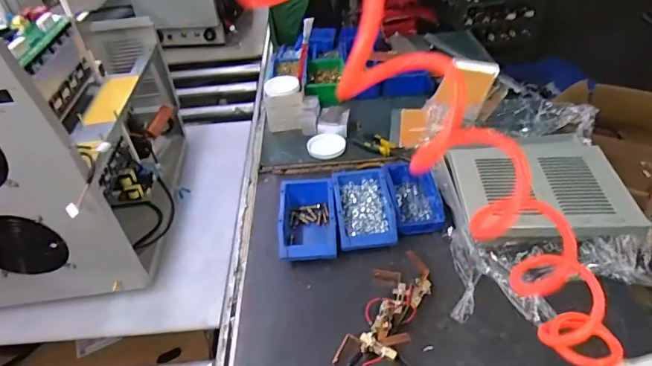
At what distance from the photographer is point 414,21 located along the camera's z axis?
243.6 cm

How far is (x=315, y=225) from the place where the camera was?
0.928m

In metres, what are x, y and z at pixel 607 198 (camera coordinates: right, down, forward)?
(0.541, 0.031, 0.829)

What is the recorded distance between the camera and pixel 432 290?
0.796 metres

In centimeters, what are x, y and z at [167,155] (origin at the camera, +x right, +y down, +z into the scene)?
(-41.6, -7.1, 113.0)

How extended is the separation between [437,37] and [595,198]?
899mm

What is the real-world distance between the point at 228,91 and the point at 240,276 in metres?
0.811

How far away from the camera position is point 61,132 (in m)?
0.606

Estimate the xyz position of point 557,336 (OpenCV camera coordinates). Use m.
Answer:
(0.219, 0.145, 0.408)

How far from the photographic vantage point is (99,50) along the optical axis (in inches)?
41.50

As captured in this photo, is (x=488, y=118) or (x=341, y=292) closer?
(x=341, y=292)

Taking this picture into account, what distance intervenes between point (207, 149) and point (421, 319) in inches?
28.20

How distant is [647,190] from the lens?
1.511 metres

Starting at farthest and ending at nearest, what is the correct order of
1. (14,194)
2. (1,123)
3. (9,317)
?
(9,317) > (14,194) > (1,123)

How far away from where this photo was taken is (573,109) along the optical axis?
1012mm

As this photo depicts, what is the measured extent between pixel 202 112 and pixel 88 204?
67.0 cm

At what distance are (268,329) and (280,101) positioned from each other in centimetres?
64.5

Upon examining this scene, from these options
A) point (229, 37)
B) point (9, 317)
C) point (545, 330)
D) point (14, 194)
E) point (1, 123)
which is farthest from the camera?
point (229, 37)

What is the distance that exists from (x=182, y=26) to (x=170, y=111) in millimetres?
670

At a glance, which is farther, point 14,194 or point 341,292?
point 341,292

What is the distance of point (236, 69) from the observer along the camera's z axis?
1.797 m

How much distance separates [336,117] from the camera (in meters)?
1.153
